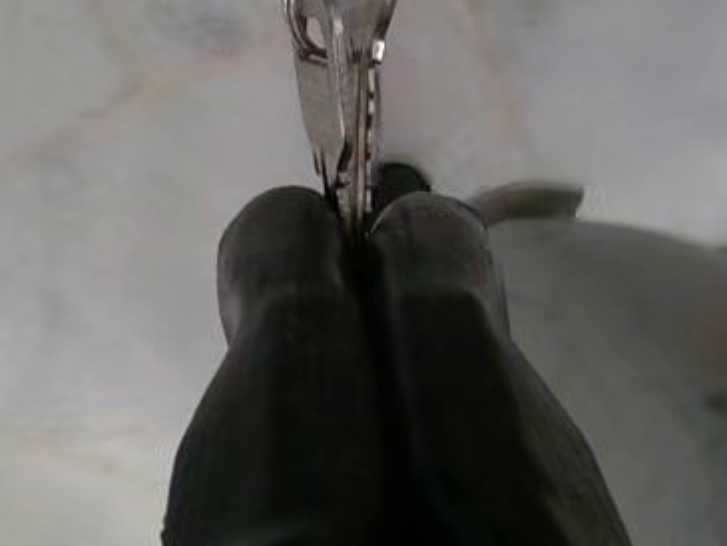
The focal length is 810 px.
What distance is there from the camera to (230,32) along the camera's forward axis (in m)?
0.61

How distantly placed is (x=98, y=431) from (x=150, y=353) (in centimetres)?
8.2

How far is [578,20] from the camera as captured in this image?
0.62 meters

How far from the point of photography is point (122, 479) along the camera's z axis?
0.68 metres

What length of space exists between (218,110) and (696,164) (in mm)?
378

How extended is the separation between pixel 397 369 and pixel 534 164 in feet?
1.94

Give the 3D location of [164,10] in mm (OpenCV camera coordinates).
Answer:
(-157, -207, 612)

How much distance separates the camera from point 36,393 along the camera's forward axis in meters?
0.66

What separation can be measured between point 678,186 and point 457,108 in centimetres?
18.4

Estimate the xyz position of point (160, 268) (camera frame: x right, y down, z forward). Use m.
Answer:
(-0.165, -0.004, 0.646)

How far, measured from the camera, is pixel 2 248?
640mm

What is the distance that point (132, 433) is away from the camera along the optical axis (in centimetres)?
67.0

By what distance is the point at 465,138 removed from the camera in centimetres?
63.1

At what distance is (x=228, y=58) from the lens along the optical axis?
0.62m

